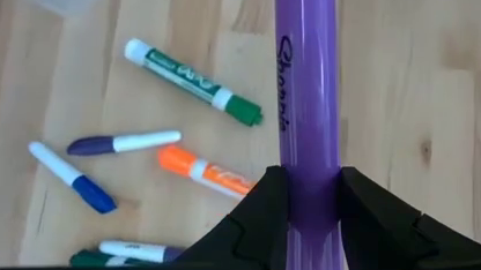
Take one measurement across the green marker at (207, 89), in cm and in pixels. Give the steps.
Physical span: about 12.4 cm
Edge pixels: (126, 45), (260, 119)
Span in pixels = sqrt((260 - 126)^2 + (119 - 45)^2) = 153 px
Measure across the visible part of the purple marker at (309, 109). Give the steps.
Physical span: about 1.6 cm
Edge pixels: (279, 111), (337, 109)
Span in pixels = sqrt((337 - 279)^2 + (111 - 109)^2) = 58 px
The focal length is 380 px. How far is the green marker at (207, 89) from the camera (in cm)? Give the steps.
Depth = focal length * physical span / span in pixels = 380 * 12.4 / 153 = 30.8 cm
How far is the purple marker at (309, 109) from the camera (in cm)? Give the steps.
Depth = focal length * physical span / span in pixels = 380 * 1.6 / 58 = 10.5 cm
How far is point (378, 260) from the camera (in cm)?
7.3
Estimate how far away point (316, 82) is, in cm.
9.8
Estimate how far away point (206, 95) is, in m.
0.288
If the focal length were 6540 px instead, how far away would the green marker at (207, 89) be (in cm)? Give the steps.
Depth = focal length * physical span / span in pixels = 6540 * 12.4 / 153 = 530.0 cm
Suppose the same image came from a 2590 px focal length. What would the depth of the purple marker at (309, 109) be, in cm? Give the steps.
Depth = focal length * physical span / span in pixels = 2590 * 1.6 / 58 = 71.4 cm
